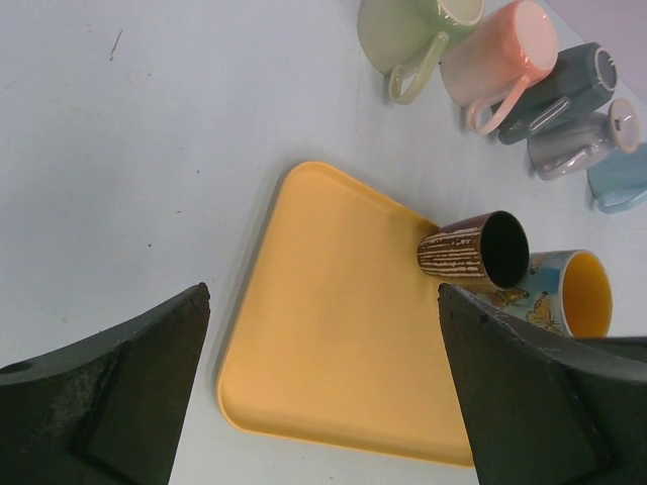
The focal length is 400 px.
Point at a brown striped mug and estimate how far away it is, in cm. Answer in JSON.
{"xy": [477, 253], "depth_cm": 32.0}
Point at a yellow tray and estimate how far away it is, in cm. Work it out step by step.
Pixel: (336, 361)
Edge pixels: (341, 446), (382, 195)
Span in pixels = sqrt((382 - 341)^2 + (446 - 195)^2) = 254 px
Real span: about 22.3 cm
Depth = focal length * real span / span in pixels = 400 * 22.3 / 254 = 35.1 cm
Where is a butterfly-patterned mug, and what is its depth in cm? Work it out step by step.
Pixel: (573, 275)
Edge pixels: (481, 294), (611, 294)
Span in pixels = 611 - 481 = 130 px
Real span: about 11.6 cm
Depth = focal length * real span / span in pixels = 400 * 11.6 / 130 = 35.7 cm
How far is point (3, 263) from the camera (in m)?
0.230
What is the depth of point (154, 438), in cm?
10.3
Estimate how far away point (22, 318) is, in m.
0.232
